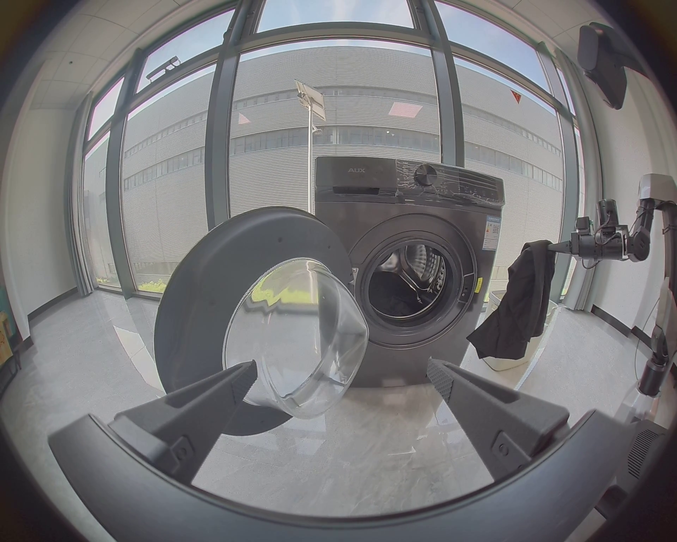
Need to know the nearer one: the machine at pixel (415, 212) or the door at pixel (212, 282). The door
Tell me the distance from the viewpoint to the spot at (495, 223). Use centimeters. Around 46.1 cm
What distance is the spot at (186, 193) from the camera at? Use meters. Around 1.005 m
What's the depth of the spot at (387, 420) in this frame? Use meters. Around 0.542 m
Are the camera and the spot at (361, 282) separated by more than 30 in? No
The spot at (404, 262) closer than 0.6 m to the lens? No
